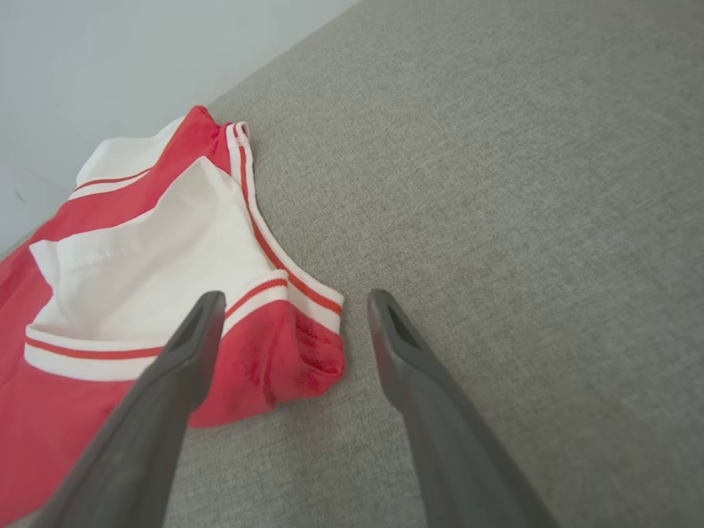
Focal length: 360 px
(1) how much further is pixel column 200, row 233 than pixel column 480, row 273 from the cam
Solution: approx. 4.5cm
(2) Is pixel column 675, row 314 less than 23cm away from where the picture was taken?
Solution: yes
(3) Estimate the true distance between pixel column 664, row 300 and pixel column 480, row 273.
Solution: approx. 4.8cm
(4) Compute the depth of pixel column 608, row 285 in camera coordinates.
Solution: approx. 11.4cm
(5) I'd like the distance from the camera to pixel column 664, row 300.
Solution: approx. 10.7cm
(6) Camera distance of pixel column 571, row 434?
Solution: approx. 9.7cm
